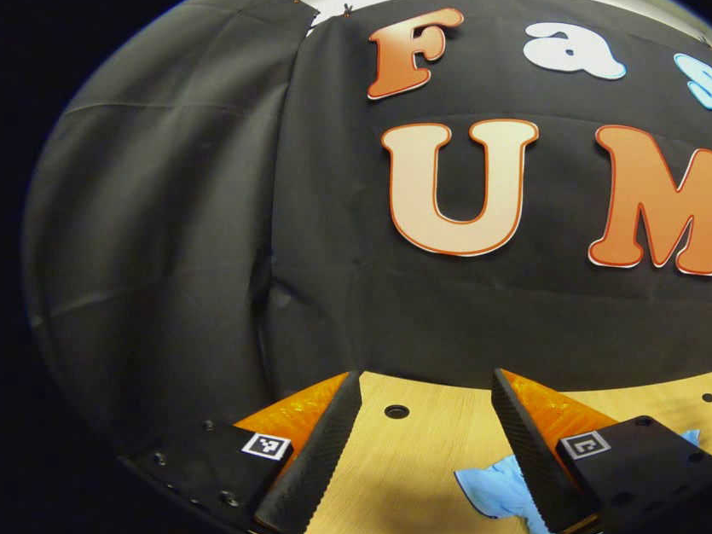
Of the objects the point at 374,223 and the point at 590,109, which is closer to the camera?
the point at 590,109

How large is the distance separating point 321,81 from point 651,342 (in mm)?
1133

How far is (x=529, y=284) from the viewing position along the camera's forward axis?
1.508ft

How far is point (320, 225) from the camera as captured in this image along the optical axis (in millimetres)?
665

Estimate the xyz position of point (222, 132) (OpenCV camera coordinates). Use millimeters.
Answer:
(-358, -361, 546)

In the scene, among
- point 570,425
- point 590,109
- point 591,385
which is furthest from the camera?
point 591,385

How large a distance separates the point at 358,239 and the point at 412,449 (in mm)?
543

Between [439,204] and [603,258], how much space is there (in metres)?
0.361

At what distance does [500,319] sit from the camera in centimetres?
50.9

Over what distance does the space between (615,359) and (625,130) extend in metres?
0.576

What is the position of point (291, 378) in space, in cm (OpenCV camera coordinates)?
(-20.5, 35.7, 71.9)

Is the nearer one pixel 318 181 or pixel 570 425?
pixel 570 425

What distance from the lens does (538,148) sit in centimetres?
38.1

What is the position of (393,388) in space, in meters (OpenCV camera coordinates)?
(0.078, 0.349, 0.625)

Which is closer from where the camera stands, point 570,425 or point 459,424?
point 570,425

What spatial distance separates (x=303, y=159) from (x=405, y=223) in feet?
1.071

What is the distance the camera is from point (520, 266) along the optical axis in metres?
0.461

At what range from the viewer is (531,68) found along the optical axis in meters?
0.329

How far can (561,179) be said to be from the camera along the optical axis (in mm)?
370

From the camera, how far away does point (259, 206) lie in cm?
65.2

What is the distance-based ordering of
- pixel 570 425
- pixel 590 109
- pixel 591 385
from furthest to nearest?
pixel 591 385 → pixel 590 109 → pixel 570 425

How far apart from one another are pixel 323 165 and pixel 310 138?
96 mm

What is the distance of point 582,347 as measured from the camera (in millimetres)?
421
